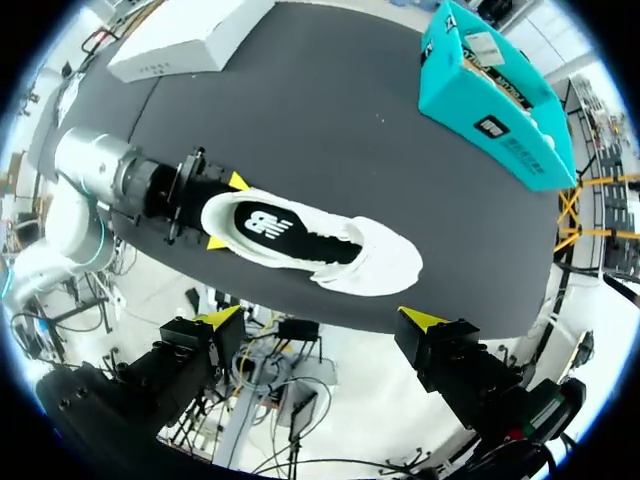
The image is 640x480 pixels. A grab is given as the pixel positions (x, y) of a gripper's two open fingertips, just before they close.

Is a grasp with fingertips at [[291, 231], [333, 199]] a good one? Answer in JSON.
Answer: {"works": true}

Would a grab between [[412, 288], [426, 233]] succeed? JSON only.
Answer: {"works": false, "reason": "slips"}

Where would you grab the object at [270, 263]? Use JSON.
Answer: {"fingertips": [[301, 271], [315, 204]]}

